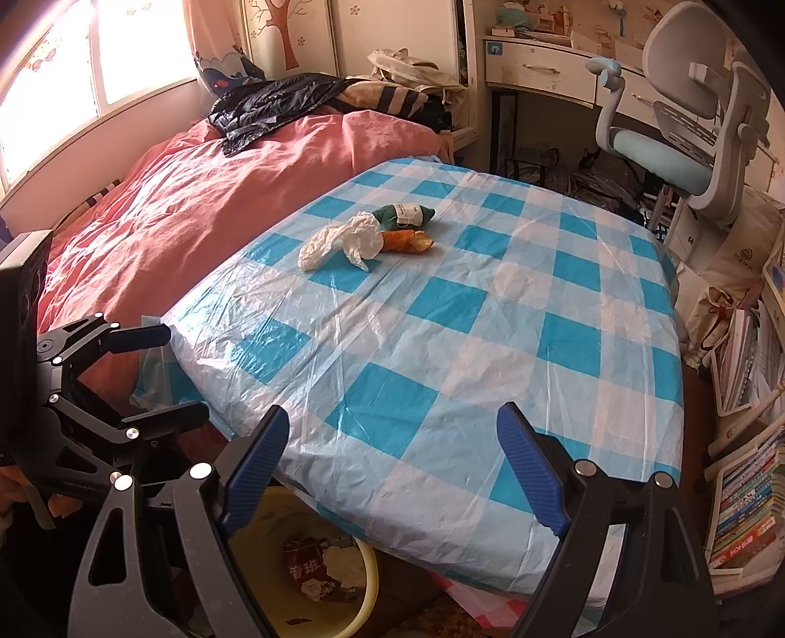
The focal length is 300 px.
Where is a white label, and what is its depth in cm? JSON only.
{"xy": [405, 215], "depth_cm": 31.8}
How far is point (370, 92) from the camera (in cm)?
61.1
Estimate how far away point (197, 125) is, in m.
0.897
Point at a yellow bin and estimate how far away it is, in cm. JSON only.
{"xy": [374, 577], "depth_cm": 23.9}
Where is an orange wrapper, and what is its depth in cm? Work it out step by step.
Position in the image: (407, 241)
Edges: (383, 241), (434, 242)
Size in the image = √((434 - 383)² + (242 - 241)²) = 51 px
Physical size ≈ 5.3 cm
Depth = focal length · physical size / size in the image = 300 · 5.3 / 51 = 31.2 cm
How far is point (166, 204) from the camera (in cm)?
40.3
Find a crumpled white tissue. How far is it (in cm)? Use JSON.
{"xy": [347, 239], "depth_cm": 29.2}
